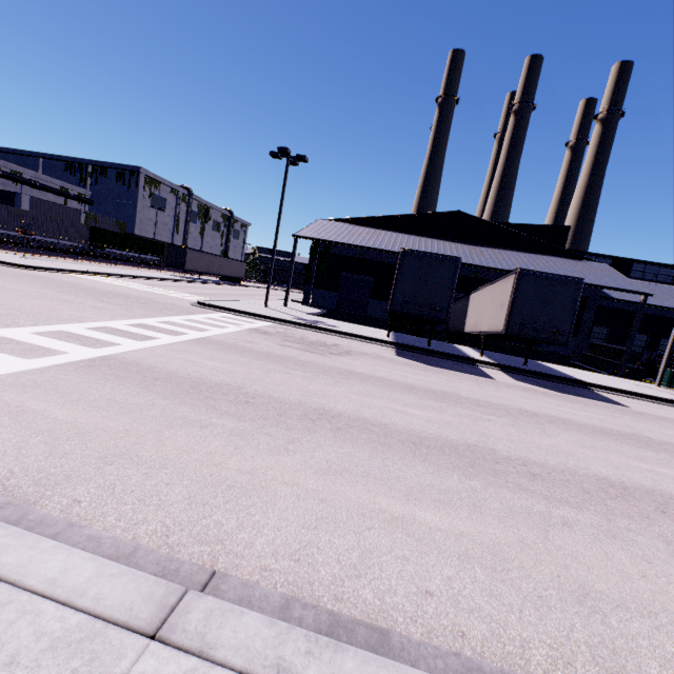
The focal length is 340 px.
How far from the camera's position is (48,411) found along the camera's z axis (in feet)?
15.1

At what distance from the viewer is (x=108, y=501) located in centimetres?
318

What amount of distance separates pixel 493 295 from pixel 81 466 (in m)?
17.6

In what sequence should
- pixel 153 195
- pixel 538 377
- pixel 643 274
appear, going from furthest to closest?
1. pixel 153 195
2. pixel 643 274
3. pixel 538 377

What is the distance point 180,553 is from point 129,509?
769 mm

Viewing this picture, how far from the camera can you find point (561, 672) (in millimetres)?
2385

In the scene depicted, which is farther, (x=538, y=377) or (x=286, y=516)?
(x=538, y=377)

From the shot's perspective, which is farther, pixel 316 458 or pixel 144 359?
pixel 144 359

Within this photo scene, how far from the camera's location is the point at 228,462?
4.19m

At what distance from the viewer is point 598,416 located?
10.4m

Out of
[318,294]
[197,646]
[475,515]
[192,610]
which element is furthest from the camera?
[318,294]

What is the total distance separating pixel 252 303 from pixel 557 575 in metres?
22.2

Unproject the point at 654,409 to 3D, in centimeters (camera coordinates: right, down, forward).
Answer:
(1265, 287, 1343)

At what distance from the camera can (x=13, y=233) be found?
33.1m

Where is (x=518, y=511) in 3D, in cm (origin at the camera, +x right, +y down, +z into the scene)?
(233, 223, 432)

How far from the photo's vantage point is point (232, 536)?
3.04 meters

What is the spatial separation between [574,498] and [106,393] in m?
7.40

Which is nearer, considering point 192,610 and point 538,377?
point 192,610

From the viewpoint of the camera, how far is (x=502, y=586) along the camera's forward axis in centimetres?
306

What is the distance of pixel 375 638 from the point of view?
2.30m

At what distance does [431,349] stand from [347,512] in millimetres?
13964

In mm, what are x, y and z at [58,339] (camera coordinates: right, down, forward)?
(-6535, 62, 7906)

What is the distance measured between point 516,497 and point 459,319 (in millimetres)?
21324
